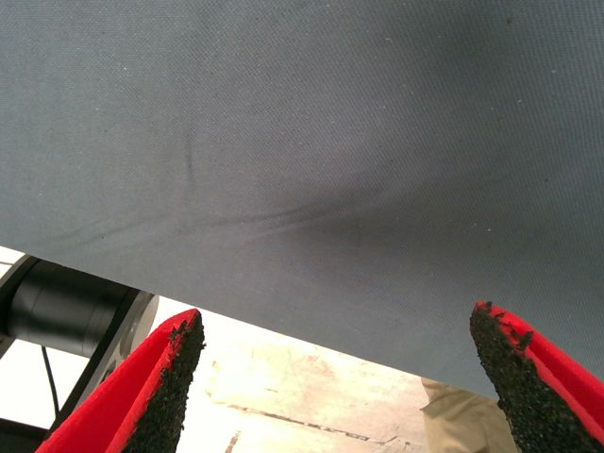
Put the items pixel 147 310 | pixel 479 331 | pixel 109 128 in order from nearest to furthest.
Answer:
1. pixel 479 331
2. pixel 109 128
3. pixel 147 310

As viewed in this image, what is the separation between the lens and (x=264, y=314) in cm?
21.7

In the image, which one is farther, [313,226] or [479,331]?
[313,226]

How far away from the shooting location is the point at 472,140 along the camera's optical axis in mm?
136

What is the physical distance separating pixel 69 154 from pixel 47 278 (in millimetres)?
412

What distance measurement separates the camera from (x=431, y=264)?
0.178 metres

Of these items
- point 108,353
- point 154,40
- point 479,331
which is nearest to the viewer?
point 479,331

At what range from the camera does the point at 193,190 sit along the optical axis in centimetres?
16.5

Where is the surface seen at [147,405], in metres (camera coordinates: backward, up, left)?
(-0.067, -0.034, 0.030)

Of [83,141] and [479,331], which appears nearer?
[479,331]

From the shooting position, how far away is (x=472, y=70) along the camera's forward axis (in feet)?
0.398

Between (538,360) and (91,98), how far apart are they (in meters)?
0.170

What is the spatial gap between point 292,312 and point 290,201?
0.080 metres

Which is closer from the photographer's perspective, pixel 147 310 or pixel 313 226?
pixel 313 226

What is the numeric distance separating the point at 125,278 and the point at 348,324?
0.436 feet

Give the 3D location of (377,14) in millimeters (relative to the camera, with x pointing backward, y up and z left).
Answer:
(-115, 66, -22)

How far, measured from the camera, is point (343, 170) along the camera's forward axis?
0.151 meters

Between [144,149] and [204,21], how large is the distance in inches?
2.39

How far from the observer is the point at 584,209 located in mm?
149

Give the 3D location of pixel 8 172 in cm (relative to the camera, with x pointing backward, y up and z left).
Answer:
(-17.1, 2.3, 14.2)

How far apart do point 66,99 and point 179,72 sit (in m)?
0.052

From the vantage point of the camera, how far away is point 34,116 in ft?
0.495

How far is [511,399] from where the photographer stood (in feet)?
0.261
